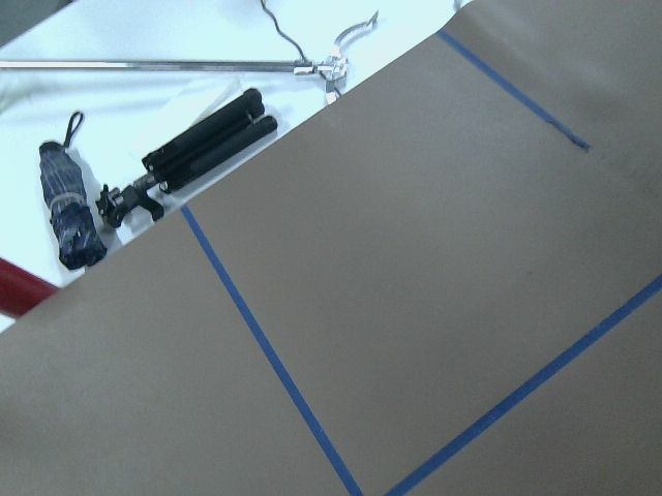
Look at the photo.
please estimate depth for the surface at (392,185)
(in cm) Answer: 51.9 cm
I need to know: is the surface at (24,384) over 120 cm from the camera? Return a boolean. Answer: false
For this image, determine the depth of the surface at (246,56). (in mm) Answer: 720 mm
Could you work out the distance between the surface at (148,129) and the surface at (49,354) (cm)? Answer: 32.0 cm
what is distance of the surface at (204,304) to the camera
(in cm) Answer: 50.2 cm
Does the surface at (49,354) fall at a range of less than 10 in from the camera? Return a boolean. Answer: false
